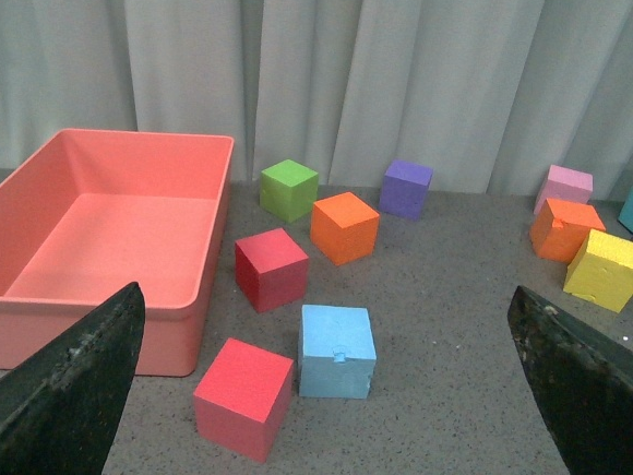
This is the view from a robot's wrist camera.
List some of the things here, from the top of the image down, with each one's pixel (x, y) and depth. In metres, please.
pink cube: [560, 182]; 0.627 m
purple cube: [405, 186]; 0.620 m
green cube: [288, 189]; 0.593 m
light blue cube: [625, 216]; 0.664 m
orange cube: [344, 227]; 0.513 m
orange cube: [560, 227]; 0.548 m
pink cube: [271, 269]; 0.445 m
yellow cube: [600, 272]; 0.497 m
light blue cube: [337, 358]; 0.361 m
pink cube: [241, 403]; 0.318 m

